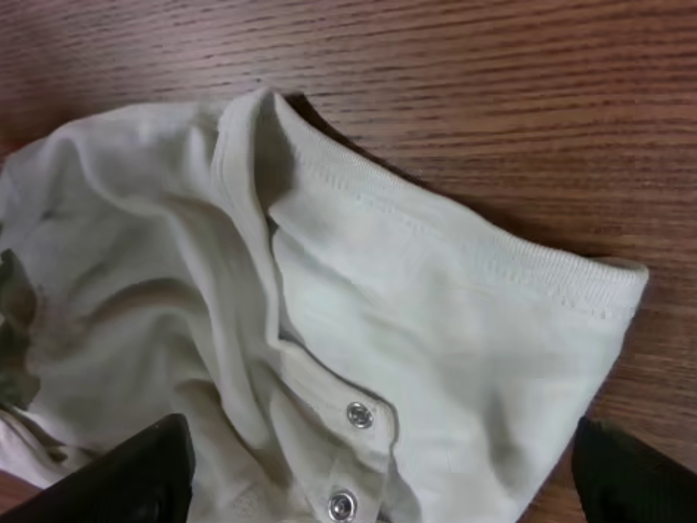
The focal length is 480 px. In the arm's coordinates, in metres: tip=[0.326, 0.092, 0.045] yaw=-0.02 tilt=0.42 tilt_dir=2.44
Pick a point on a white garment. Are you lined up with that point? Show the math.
White garment: at (272, 288)
Spot straight below the gripper: (452, 351)
Error right in the image ≈ -0.063 m
Error up in the image ≈ 0.014 m
Image right, in the arm's axes = (cos(yaw), sin(yaw)) = (cos(-0.02), sin(-0.02)) = (1.000, -0.020)
Image up, in the arm's axes = (-sin(yaw), cos(yaw)) = (0.020, 1.000)
Move = error right * image right + error up * image up = -0.063 * (1.000, -0.020) + 0.014 * (0.020, 1.000) = (-0.063, 0.015) m
New position = tip + move = (0.326, 0.092) + (-0.063, 0.015) = (0.263, 0.107) m
Length of the move = sqrt((-0.063)^2 + 0.015^2) = 0.065 m
Lined up (within 0.02 m)? 0.065 >= 0.02, so no
